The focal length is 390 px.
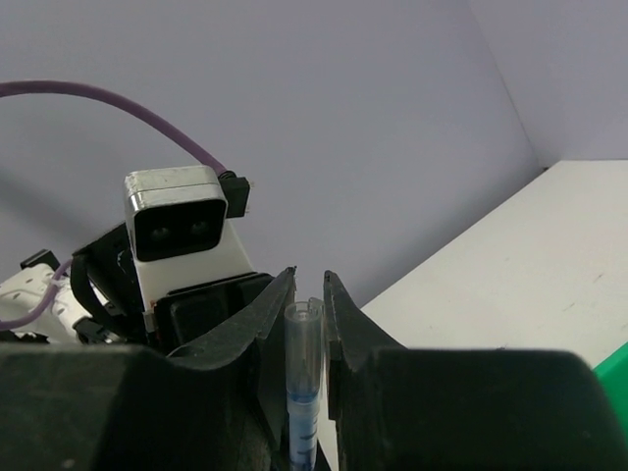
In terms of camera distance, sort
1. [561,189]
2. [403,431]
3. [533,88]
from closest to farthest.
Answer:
[403,431] → [561,189] → [533,88]

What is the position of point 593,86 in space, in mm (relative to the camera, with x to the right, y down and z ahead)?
(438, -236, 617)

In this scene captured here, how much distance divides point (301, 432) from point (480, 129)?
80.6 centimetres

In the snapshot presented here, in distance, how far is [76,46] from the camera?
585mm

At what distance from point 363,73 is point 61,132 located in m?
0.517

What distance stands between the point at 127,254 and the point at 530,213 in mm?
636

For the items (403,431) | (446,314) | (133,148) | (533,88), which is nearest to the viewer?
(403,431)

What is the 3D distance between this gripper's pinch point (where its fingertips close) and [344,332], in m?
0.063

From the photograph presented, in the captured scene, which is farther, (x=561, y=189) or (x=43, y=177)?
(x=561, y=189)

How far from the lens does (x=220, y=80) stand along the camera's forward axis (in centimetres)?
65.0

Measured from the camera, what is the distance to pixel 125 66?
607 millimetres

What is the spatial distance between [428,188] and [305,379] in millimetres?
721

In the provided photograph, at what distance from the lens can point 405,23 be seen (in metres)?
0.725

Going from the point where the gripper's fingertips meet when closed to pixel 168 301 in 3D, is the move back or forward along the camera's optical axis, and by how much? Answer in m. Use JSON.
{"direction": "forward", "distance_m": 0.020}

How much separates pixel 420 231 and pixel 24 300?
658mm

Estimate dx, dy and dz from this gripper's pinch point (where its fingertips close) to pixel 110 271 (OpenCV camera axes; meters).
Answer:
(-0.124, 0.004, 0.084)

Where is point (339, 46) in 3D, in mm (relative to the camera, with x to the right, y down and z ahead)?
(30, -339, 698)

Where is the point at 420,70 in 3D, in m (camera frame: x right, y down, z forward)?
(0.190, -0.317, 0.747)

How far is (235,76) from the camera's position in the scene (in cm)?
65.6

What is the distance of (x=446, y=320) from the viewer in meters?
0.545

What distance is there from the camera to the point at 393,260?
79.3cm

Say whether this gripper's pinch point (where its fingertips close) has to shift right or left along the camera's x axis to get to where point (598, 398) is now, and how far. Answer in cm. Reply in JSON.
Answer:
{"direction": "right", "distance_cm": 2.9}

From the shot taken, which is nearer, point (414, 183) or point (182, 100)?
point (182, 100)

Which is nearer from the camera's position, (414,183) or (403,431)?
(403,431)

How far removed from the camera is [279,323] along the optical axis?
103mm

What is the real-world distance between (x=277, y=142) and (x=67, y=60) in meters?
0.345

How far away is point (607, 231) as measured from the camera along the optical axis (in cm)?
51.2
